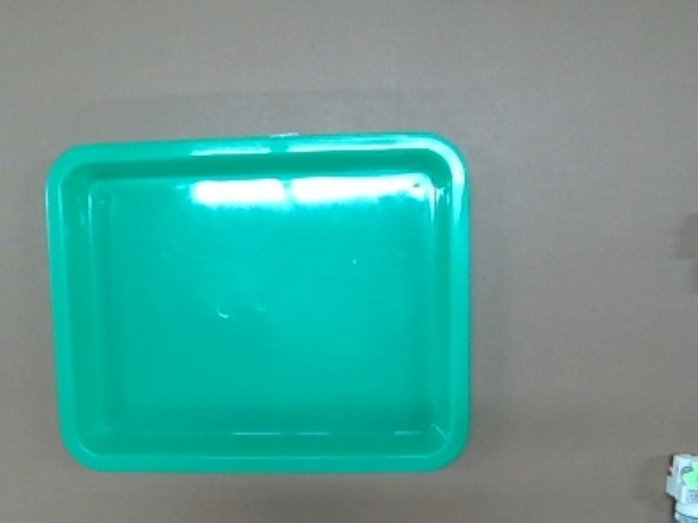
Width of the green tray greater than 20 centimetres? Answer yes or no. Yes
